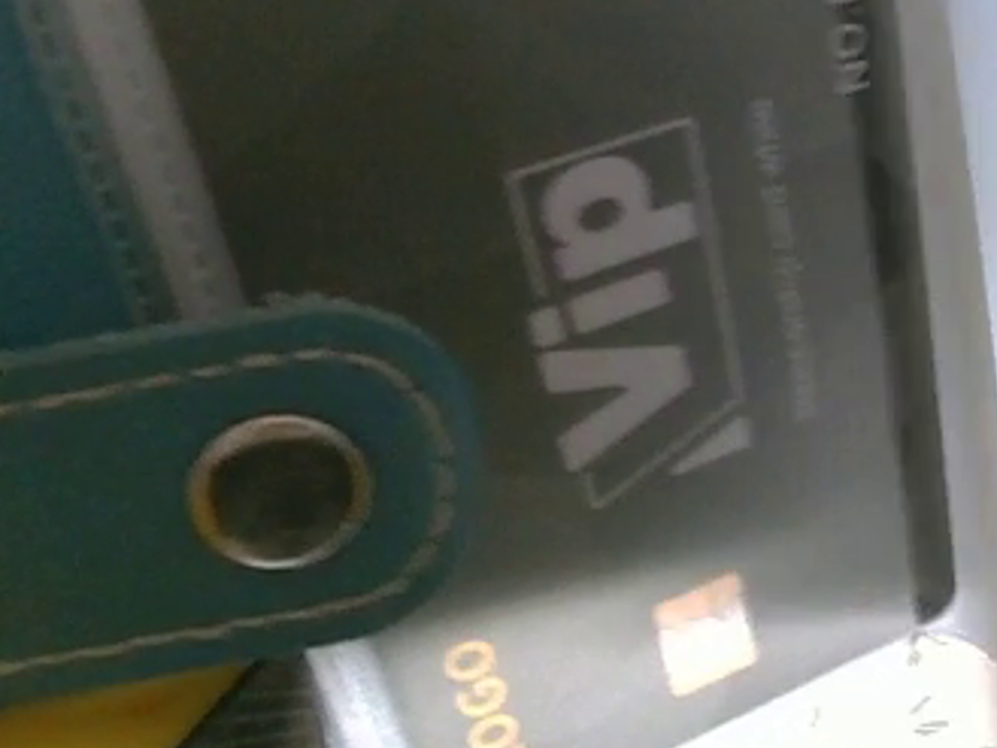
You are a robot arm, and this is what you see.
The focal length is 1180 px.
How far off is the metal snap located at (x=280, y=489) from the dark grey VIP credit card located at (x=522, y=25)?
~36 millimeters
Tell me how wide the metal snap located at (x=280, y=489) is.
~10 millimeters
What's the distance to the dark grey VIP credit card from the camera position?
~84 millimeters
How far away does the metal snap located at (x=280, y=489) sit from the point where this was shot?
~68 millimeters
